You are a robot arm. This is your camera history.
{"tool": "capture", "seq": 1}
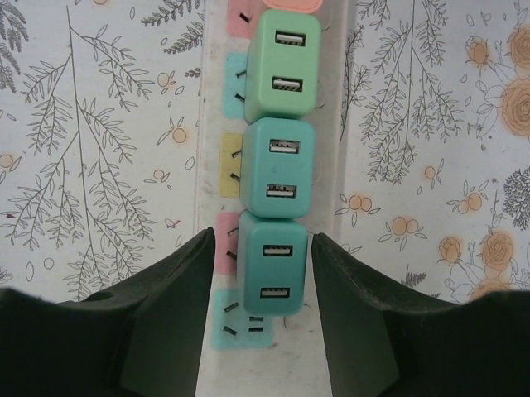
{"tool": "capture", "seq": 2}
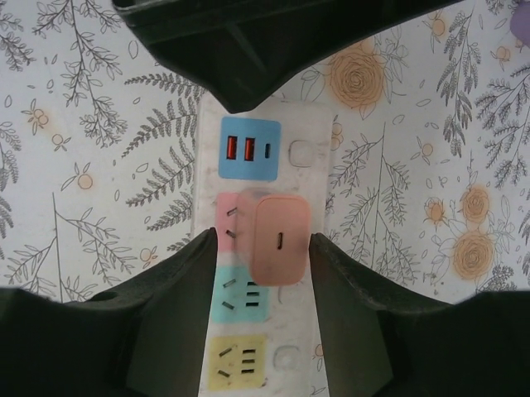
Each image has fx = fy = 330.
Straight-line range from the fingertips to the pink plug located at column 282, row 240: 1 cm.
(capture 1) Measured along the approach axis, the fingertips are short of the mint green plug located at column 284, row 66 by 4 cm.
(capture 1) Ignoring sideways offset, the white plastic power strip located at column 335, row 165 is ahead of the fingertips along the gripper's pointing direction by 5 cm.
